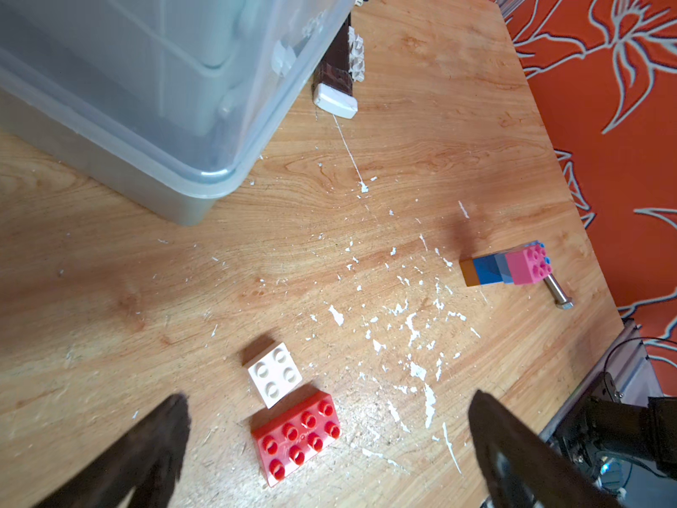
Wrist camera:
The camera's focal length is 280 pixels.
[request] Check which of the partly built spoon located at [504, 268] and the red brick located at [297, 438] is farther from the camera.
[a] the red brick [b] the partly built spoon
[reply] b
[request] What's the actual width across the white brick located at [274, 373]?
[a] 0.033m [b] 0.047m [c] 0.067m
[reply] a
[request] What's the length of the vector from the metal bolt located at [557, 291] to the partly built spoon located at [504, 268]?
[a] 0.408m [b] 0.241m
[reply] b
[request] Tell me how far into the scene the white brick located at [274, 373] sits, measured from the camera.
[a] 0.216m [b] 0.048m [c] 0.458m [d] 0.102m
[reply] a
